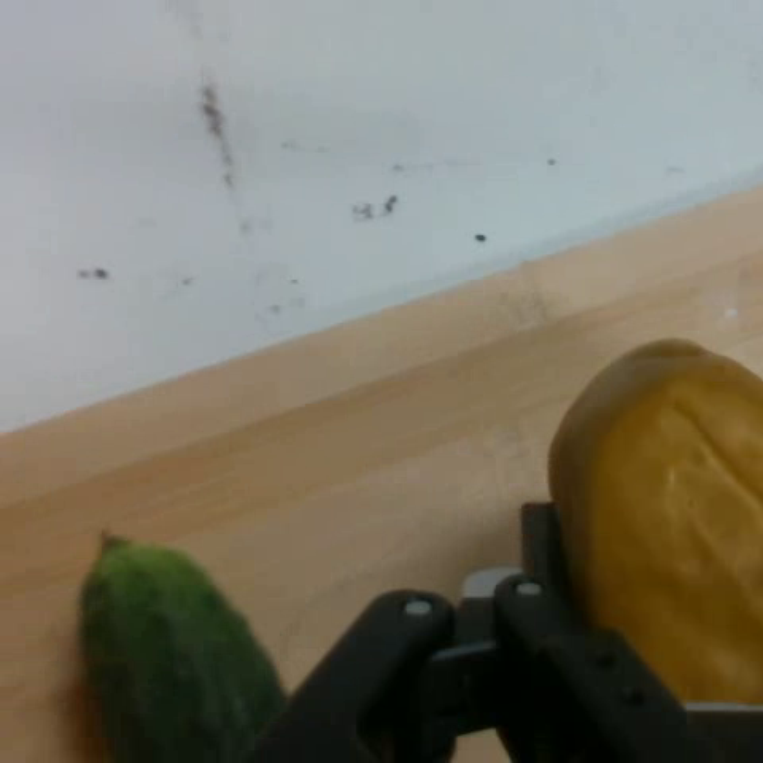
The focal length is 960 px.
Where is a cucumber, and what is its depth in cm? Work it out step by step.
Position in the image: (182, 676)
Edges: (83, 650), (261, 650)
Apparent span = 261 - 83 = 178 px
Actual span ~ 4.1 cm
Depth = focal length * actual span / apparent span = 960 * 4.1 / 178 = 22.1 cm
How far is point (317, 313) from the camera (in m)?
0.29
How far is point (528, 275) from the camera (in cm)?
29.7
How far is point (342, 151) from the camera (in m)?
0.31
